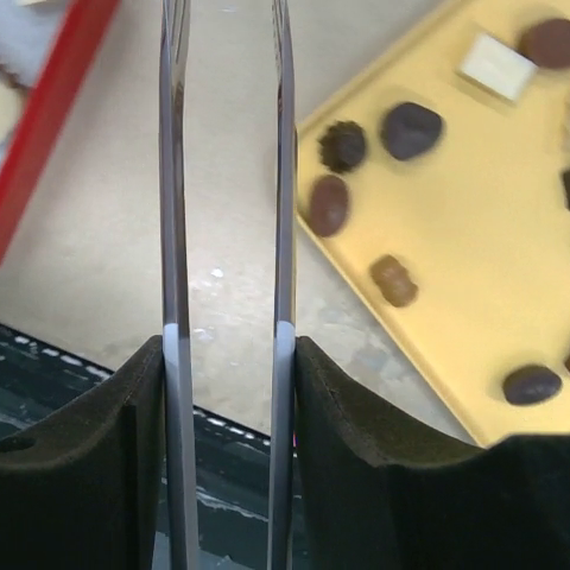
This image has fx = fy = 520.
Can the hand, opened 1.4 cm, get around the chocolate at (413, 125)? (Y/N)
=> N
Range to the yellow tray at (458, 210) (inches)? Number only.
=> 12.6
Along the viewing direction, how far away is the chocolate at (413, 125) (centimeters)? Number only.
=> 27.9
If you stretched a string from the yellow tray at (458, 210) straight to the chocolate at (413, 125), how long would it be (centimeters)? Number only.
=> 7.0
